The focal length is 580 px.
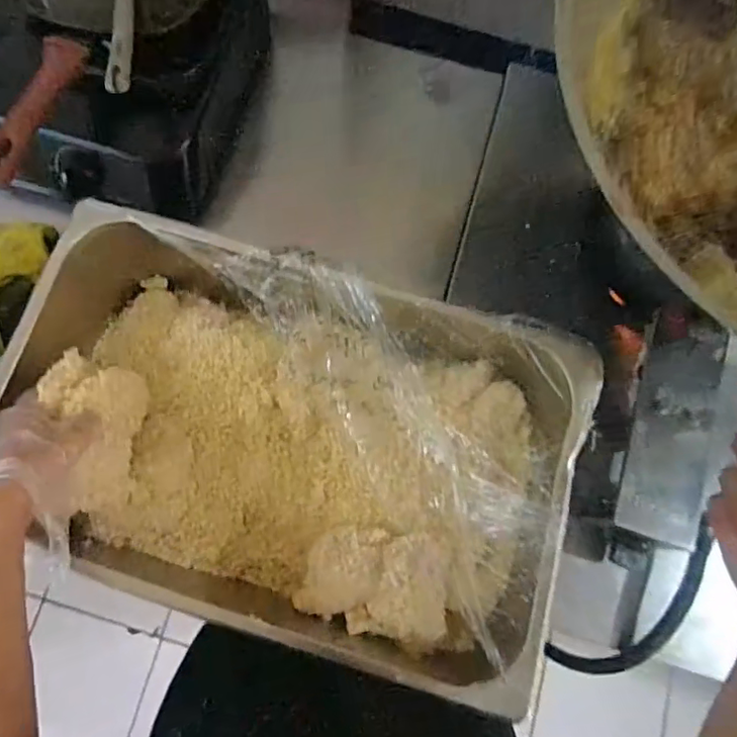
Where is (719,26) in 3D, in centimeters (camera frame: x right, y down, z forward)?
(32.7, -31.9, 56.0)

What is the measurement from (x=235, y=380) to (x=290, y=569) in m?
0.200

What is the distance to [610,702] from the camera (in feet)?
2.905

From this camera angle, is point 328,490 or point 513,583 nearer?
point 513,583

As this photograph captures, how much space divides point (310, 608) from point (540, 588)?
0.671 ft

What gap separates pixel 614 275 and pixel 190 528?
57.9 centimetres

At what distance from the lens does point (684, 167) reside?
0.538 m

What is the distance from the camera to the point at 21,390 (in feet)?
1.679

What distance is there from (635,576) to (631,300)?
12.58 inches

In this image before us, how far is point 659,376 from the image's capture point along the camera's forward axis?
70.4 cm

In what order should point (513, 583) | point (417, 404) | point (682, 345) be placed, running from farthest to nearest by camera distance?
point (682, 345) > point (417, 404) > point (513, 583)

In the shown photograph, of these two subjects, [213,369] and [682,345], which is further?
[682,345]

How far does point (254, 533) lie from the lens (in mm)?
578

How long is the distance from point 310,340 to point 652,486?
0.385 metres

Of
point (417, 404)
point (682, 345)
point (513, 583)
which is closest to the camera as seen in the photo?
point (513, 583)

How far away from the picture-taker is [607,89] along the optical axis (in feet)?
1.782

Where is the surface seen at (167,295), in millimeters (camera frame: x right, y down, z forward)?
(-232, -83, 649)

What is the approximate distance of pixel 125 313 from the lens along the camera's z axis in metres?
0.646

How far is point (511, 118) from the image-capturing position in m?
0.766

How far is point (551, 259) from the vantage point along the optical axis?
785 mm

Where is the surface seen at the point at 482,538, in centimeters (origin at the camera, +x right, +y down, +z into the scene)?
(10.4, 15.7, 54.1)

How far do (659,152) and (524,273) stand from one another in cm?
28.3

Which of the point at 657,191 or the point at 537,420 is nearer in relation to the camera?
the point at 657,191
